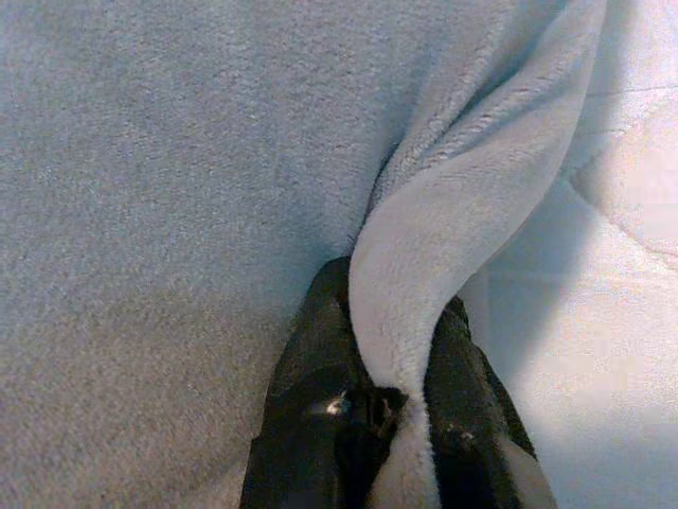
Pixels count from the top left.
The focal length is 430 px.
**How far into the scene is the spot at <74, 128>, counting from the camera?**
71 millimeters.

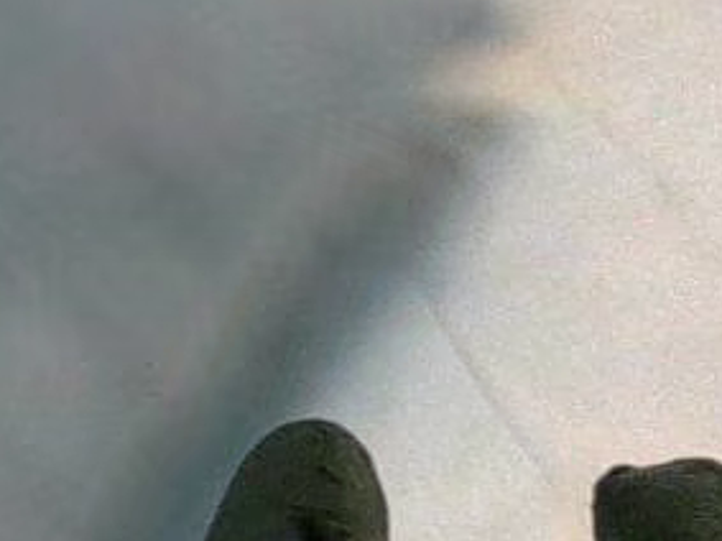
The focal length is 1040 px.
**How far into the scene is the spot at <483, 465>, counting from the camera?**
244 millimeters.

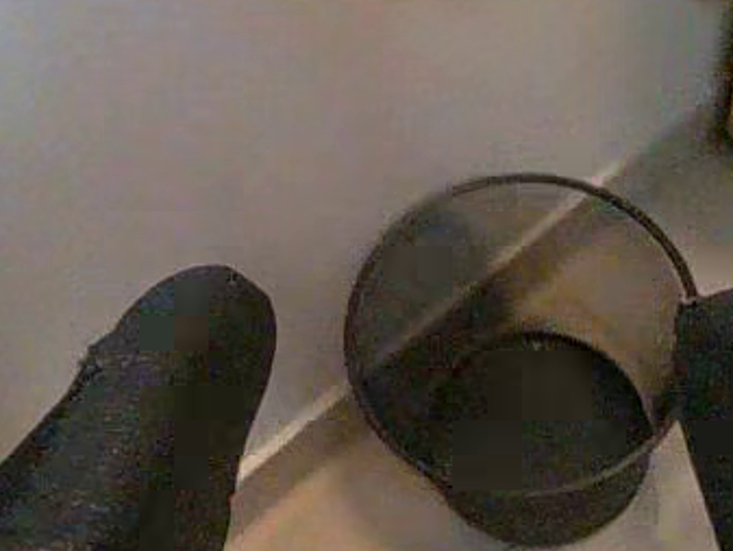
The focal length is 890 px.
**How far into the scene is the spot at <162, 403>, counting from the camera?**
72 millimeters.

